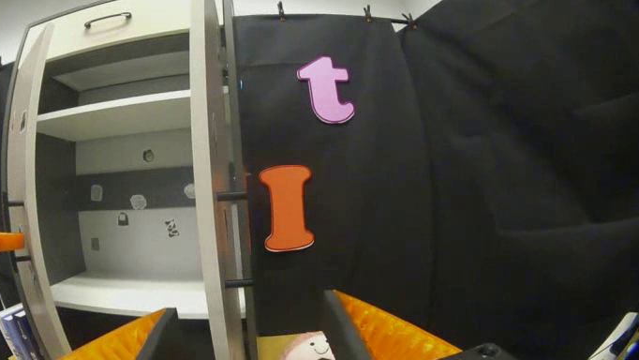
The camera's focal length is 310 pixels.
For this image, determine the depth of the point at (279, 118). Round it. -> About 96 cm.
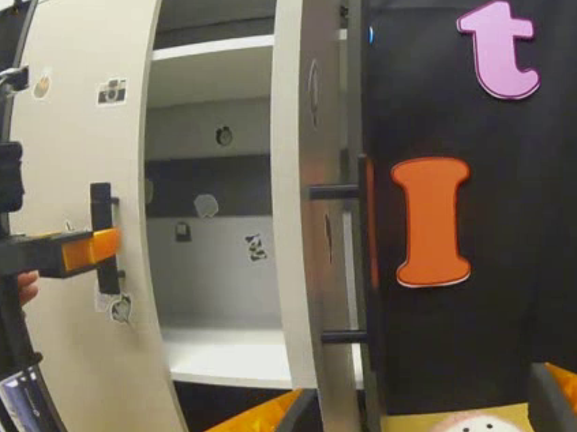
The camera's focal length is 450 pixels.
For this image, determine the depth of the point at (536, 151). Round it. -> About 82 cm.
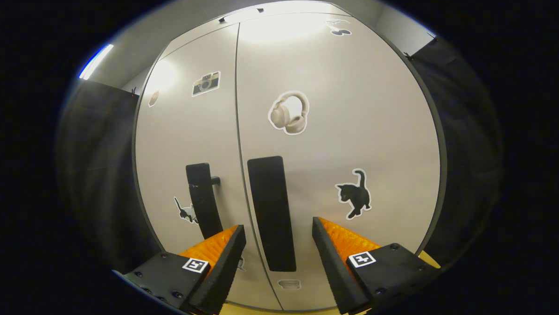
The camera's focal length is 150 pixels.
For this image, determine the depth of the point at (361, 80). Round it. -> About 14 cm.
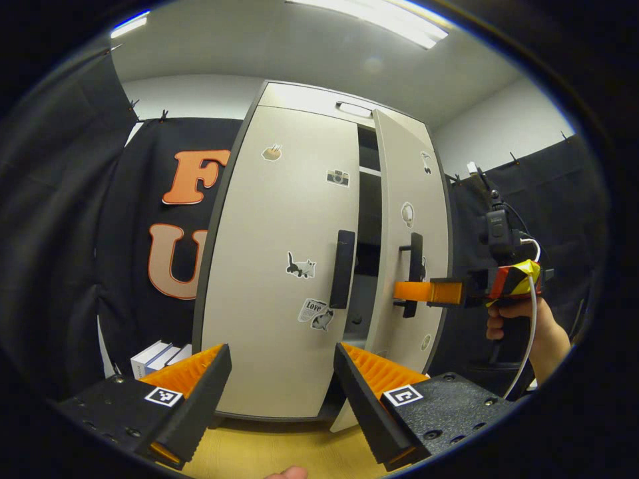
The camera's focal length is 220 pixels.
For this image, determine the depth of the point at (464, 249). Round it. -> About 110 cm.
